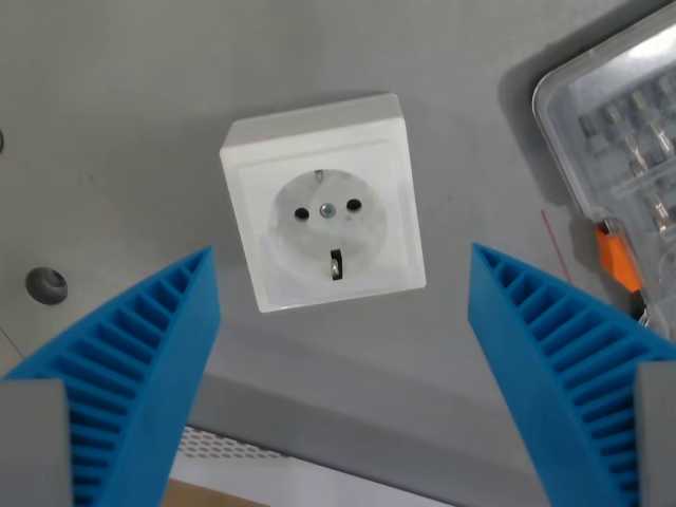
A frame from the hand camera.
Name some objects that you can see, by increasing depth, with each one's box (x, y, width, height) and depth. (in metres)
1. white power socket: [221, 94, 205, 218], 0.222 m
2. clear plastic case: [533, 4, 143, 336], 0.230 m

